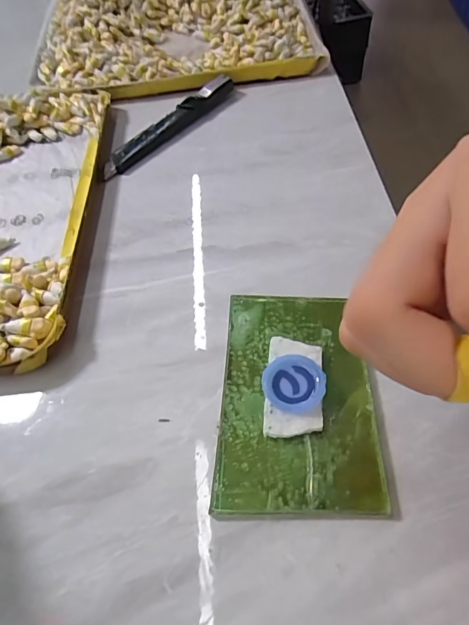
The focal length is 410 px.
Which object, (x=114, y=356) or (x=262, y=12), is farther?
(x=262, y=12)

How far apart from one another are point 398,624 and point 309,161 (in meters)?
0.260

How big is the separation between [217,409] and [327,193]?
0.160m

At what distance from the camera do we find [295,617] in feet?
0.448

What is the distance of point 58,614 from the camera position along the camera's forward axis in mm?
145

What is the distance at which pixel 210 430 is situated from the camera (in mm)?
178

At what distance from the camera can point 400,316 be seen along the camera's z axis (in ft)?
0.314

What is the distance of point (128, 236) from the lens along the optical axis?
0.256 meters

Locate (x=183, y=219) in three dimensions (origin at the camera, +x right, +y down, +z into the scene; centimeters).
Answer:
(-3.1, -5.7, 25.9)

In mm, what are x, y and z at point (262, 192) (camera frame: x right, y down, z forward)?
(19, -77, 268)

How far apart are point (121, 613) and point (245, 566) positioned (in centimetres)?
4.7

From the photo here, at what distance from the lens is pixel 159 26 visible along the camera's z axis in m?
0.403

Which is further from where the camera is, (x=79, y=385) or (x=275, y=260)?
(x=275, y=260)

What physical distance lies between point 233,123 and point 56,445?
25.0 centimetres

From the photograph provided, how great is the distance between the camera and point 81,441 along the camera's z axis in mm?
182

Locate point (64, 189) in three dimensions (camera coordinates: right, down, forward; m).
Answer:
(-0.110, -0.079, 0.279)

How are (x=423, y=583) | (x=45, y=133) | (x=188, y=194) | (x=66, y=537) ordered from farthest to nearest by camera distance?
(x=45, y=133) → (x=188, y=194) → (x=66, y=537) → (x=423, y=583)

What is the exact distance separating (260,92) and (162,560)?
33.0cm

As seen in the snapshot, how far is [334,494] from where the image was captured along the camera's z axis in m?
0.154

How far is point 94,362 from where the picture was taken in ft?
0.672

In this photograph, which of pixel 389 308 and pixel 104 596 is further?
pixel 104 596

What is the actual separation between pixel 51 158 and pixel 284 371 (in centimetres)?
23.3

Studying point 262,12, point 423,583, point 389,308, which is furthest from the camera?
point 262,12
